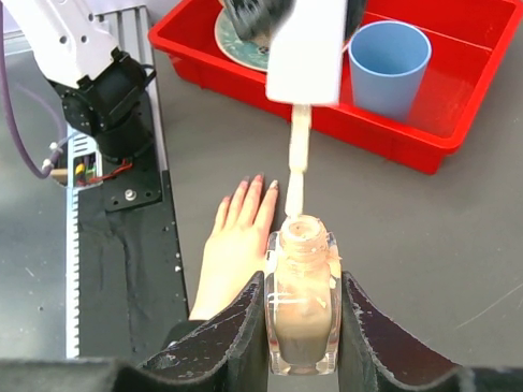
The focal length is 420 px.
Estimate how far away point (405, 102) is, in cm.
47.8
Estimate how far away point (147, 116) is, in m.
0.571
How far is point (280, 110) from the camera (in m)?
0.562
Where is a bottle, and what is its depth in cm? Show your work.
Position in the image: (303, 261)
Edge pixels: (303, 215), (303, 374)
Size in the image = 374 - 215 = 159 px
Actual size ≈ 4.5 cm
Distance = focal length × actual size / size in the image = 420 × 4.5 / 159 = 11.9 cm
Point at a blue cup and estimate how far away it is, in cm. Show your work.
Position in the image: (389, 52)
Edge pixels: (368, 110), (399, 22)
Size in the image = √((399 - 368)² + (110 - 22)²) = 93 px
Actual size ≈ 10.2 cm
Distance = focal length × actual size / size in the image = 420 × 10.2 / 93 = 46.1 cm
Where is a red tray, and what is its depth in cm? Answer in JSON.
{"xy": [468, 22], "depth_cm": 61.3}
